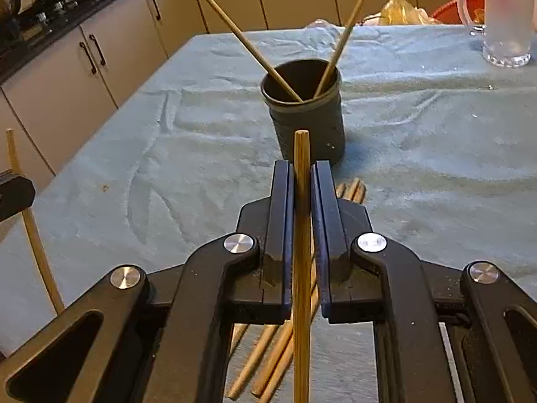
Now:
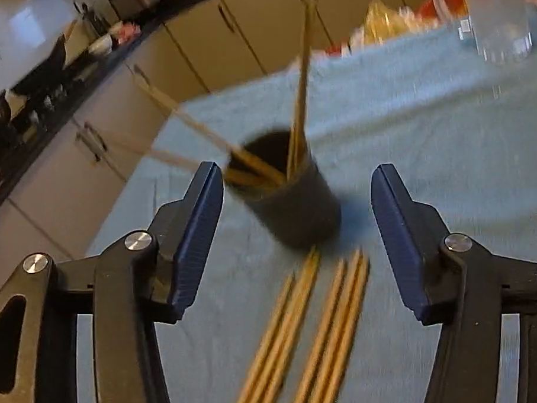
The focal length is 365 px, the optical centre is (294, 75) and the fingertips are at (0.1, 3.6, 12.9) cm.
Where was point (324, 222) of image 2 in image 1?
[332, 149]
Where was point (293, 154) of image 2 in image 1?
[325, 82]
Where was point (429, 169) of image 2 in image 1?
[425, 129]
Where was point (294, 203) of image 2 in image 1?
[311, 123]
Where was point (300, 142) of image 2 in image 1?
[333, 73]
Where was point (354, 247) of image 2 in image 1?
[354, 177]
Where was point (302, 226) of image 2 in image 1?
[313, 145]
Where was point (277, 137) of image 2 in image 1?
[315, 63]
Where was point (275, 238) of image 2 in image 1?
[283, 152]
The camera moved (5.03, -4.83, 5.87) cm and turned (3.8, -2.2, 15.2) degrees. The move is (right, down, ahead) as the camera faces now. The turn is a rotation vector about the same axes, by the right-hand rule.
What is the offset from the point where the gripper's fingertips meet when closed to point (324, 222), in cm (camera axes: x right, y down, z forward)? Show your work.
Same point in image 1: (332, 149)
Lens distortion: too large to triangulate
Estimated depth: about 32.0 cm
Right of the camera: about 2.8 cm
Down from the camera: about 13.7 cm
From the fingertips = (right, down, depth) - fingertips = (2.8, 13.7, 32.0) - (0.1, 3.6, 12.9) = (2.7, 10.1, 19.1) cm
Is that point where the fingertips would close? no
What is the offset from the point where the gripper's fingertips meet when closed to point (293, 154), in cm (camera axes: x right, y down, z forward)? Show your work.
Same point in image 1: (325, 82)
Lens distortion: small
Without the rotation = (325, 82) rotated by (-3.8, 2.2, -15.2) degrees = (343, 96)
Disparity in y = 96 - 154 = -58 px
Pixels from centre = 96 - 75 = 21 px
Depth = (focal length * move down - pixels from centre * move ahead) / disparity = (365 * (-4.83) - 21 * 5.87) / (-58) = (-1762.95 - 123.27) / (-58) = -1886.22 / (-58) = 32.5 cm
Right of the camera = (x - centre x) * depth / focal length = (293 - 294) * 32.5 / 365 = -0.1 cm
Down from the camera = (y - centre y) * depth / focal length = (154 - 75) * 32.5 / 365 = 7.0 cm
From the fingertips = (right, down, depth) - fingertips = (-0.1, 7.0, 32.5) - (0.1, 3.6, 12.9) = (-0.2, 3.4, 19.6) cm
Is that point where the fingertips would close? no
